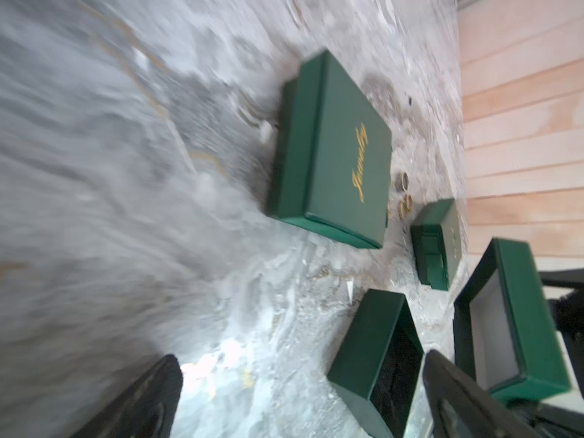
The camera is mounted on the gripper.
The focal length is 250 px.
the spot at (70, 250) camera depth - 3.2 inches.
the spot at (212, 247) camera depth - 4.6 inches.
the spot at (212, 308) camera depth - 4.5 inches.
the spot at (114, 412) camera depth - 2.7 inches.
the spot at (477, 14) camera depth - 22.0 inches.
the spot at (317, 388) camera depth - 6.4 inches.
